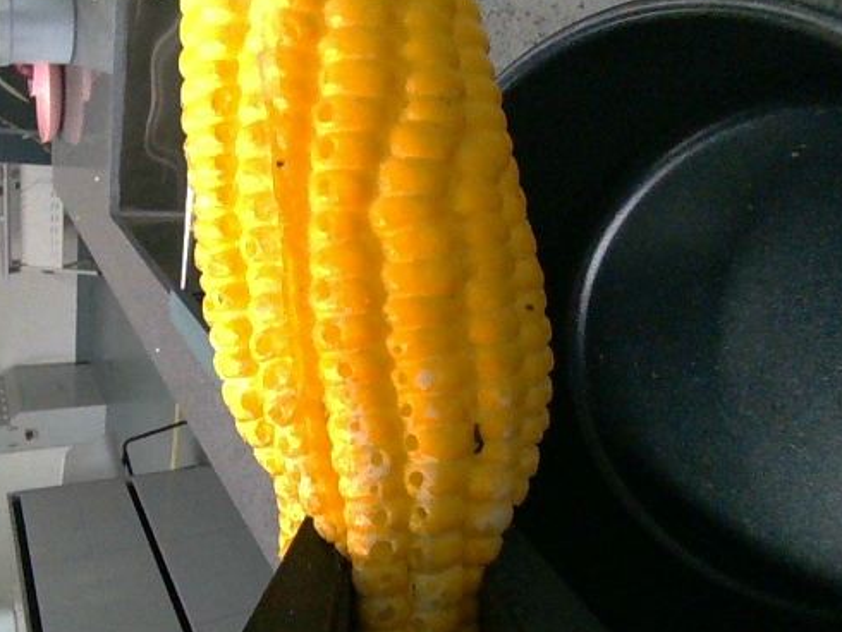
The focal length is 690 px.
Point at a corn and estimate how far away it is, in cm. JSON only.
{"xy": [377, 301], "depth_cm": 7.7}
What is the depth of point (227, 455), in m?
0.622
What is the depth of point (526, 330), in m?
0.083
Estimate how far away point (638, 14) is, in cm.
13.9
